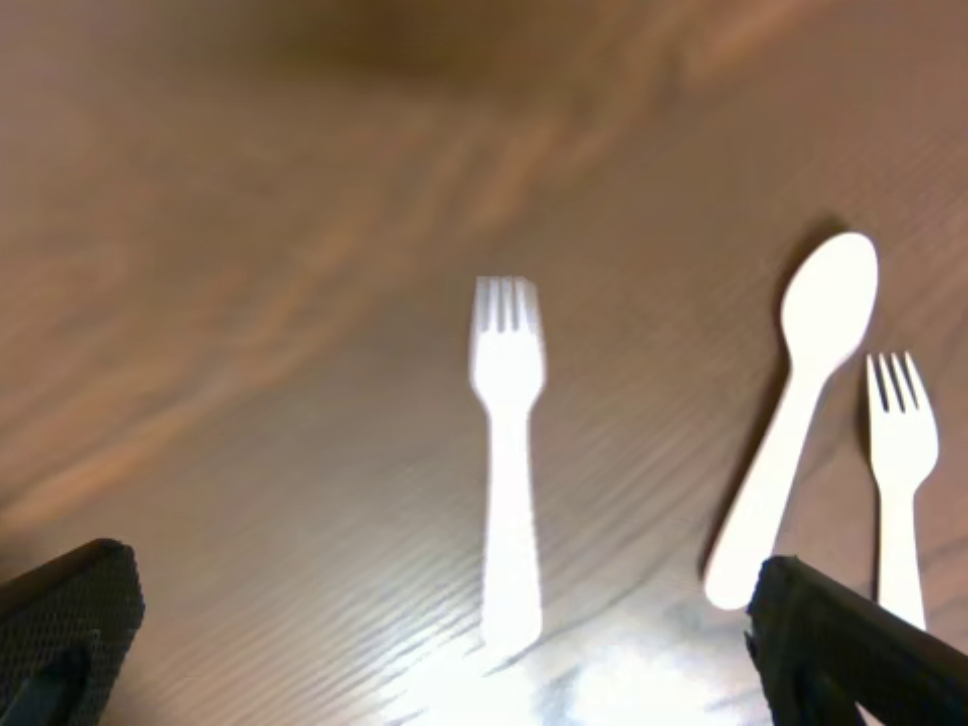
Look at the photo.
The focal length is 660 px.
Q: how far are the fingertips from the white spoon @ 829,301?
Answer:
Around 23.5cm.
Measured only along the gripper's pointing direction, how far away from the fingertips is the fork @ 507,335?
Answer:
Around 18.0cm.
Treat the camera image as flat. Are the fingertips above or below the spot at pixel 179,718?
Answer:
Above.
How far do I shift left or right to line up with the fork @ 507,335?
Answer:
Right by 2.7cm.
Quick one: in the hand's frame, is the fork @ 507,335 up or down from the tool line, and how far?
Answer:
Down by 3.3cm.
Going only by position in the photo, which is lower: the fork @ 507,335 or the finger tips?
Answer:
The finger tips.
